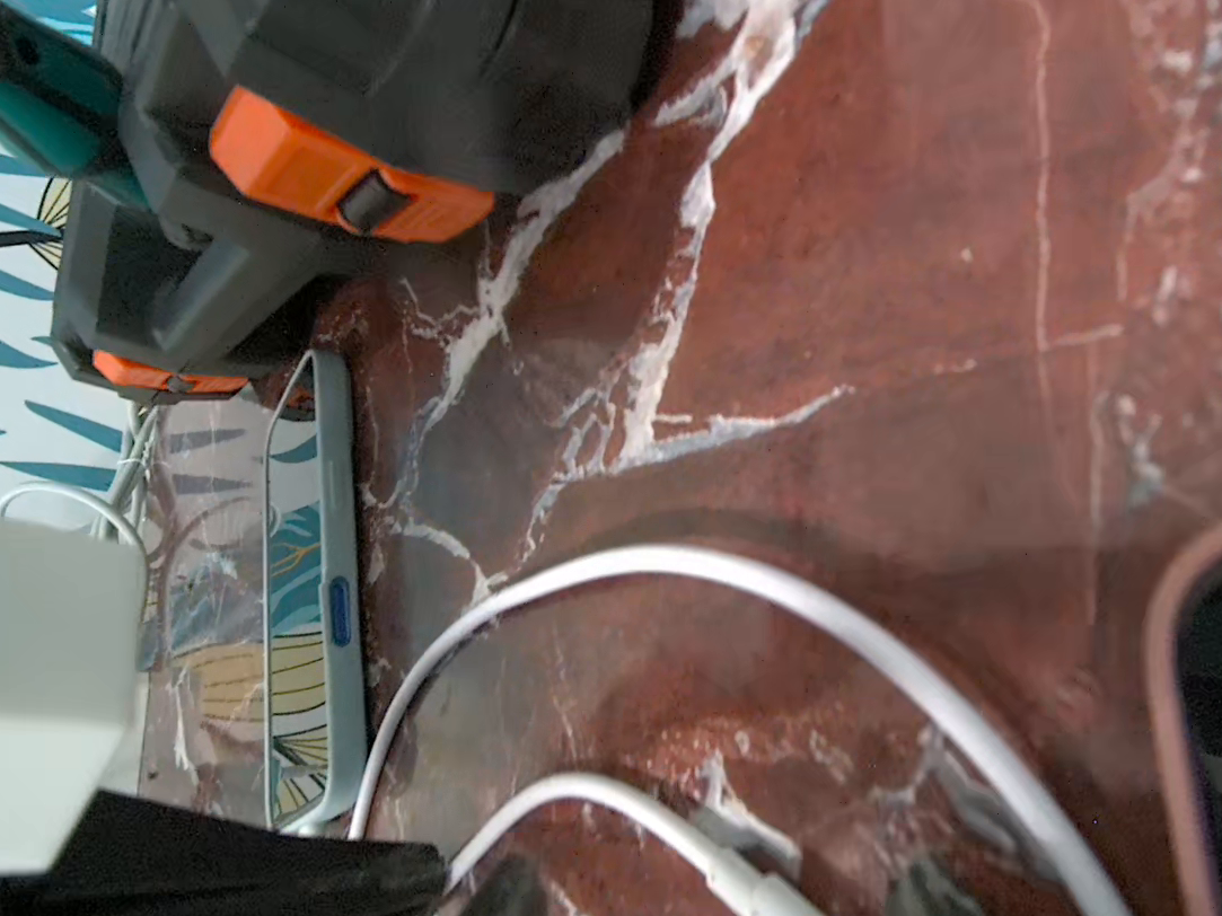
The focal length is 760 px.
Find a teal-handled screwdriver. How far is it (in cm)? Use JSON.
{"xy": [35, 84], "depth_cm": 16.8}
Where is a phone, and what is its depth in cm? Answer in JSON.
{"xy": [328, 689], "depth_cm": 22.9}
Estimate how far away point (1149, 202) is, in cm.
8.7
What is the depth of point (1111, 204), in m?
0.09
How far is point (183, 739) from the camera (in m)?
0.41
